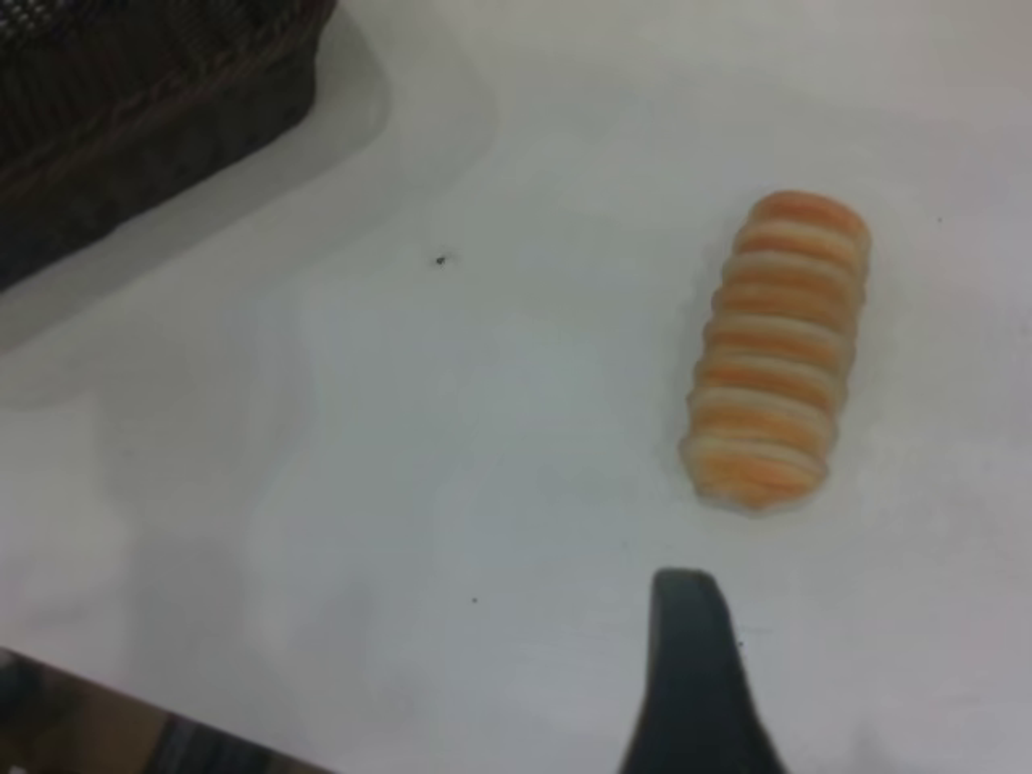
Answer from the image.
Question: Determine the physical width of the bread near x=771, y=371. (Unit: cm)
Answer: Somewhere near 6.4 centimetres.

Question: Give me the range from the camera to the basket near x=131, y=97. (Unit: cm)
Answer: I'd say 47.8 centimetres.

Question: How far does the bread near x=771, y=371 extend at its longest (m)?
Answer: Approximately 0.147 metres.

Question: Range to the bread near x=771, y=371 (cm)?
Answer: It's 41.7 centimetres away.

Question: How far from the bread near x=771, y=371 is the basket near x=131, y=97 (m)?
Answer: Just about 0.328 metres.

